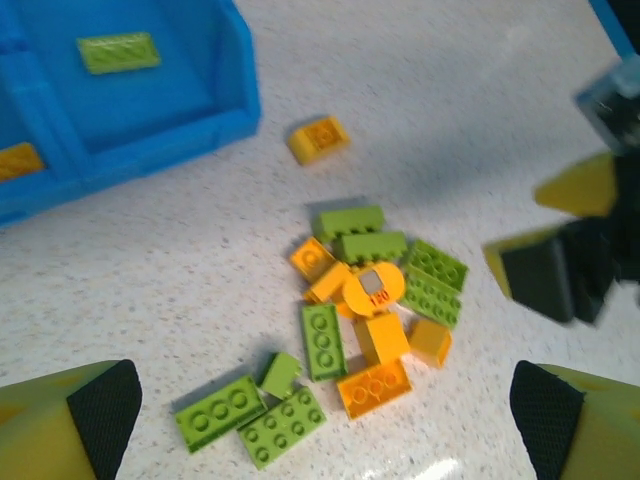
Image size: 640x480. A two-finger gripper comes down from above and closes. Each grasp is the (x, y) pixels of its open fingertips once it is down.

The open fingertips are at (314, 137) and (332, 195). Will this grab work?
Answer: No

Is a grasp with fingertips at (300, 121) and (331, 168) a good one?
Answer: Yes

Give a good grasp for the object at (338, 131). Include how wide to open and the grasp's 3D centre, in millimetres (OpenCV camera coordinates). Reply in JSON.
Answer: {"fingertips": [[304, 123], [331, 164]], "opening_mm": 53, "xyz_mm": [-2, -100, 408]}

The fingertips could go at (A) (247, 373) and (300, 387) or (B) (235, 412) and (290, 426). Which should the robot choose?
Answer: A

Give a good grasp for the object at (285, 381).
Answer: [[252, 363], [301, 387]]

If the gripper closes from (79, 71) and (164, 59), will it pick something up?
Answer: Yes

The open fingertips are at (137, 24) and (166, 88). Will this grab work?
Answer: Yes

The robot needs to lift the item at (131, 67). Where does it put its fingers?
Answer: [[103, 30], [140, 91]]

